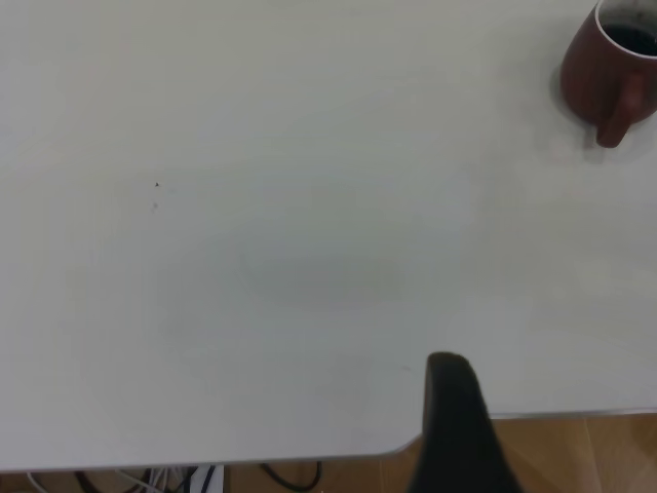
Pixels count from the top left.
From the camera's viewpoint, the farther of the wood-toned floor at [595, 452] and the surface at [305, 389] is the wood-toned floor at [595, 452].
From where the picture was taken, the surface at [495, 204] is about fifty-four centimetres away.
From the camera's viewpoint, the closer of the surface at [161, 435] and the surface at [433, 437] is the surface at [433, 437].
